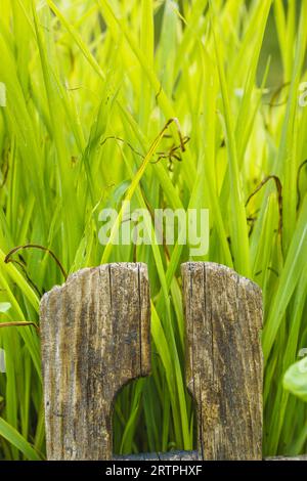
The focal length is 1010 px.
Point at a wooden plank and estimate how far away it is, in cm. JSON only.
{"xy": [224, 360], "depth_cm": 114.0}
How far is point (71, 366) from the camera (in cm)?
111.5
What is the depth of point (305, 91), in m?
1.35
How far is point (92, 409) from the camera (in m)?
1.11
